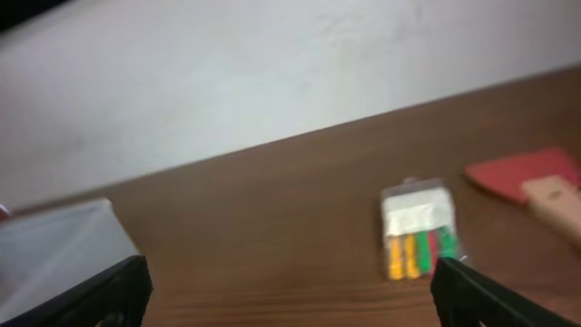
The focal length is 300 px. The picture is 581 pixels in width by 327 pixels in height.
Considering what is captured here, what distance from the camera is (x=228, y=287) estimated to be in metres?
0.332

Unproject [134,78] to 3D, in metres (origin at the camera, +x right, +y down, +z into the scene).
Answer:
(-0.335, -0.184, 0.641)

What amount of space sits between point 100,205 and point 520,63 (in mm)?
734

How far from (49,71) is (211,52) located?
387 mm

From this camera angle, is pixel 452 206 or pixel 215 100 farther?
pixel 215 100

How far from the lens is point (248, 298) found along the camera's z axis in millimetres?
310

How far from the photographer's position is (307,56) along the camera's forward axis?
1.897 feet

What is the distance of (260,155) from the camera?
62.1 cm

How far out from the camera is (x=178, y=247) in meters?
0.431

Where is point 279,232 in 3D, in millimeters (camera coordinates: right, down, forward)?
(-11, 92, 386)

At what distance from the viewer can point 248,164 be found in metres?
0.599

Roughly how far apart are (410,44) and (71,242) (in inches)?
23.93

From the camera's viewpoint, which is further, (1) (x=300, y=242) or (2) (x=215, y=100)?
(2) (x=215, y=100)

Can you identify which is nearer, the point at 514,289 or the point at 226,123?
the point at 514,289

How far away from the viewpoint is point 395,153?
1.505ft

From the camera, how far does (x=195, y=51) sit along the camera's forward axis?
1.966ft

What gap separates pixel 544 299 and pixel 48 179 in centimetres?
104.2

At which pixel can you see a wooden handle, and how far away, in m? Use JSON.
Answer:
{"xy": [555, 201], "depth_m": 0.268}
